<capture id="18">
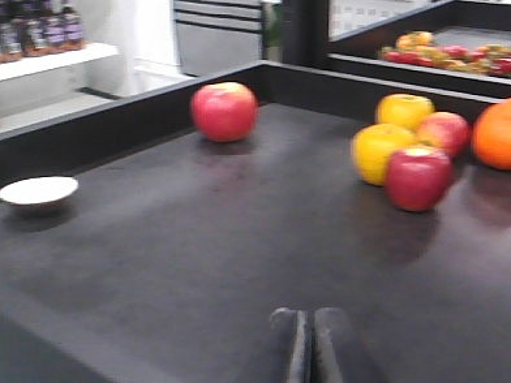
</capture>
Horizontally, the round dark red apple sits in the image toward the right.
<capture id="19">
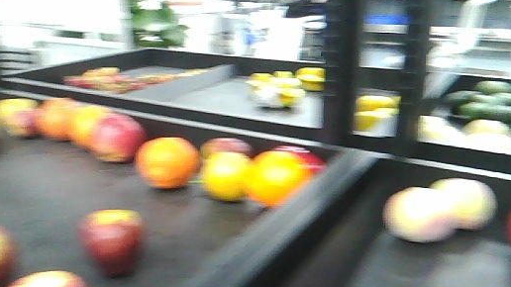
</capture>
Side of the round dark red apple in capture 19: left.
